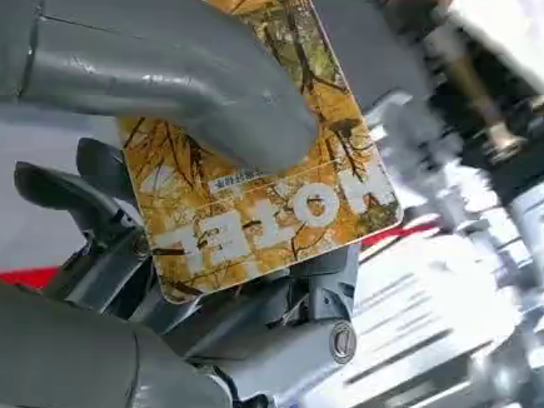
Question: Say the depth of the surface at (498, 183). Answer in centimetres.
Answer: The depth is 184.2 cm.

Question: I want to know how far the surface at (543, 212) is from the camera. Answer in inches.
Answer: Somewhere near 67.5 in.

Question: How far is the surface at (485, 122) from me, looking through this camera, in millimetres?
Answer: The surface at (485, 122) sits about 1912 mm away.

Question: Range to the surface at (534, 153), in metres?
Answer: That's 1.764 m.

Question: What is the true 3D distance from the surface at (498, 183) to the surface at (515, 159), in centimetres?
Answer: They're about 9.9 cm apart.

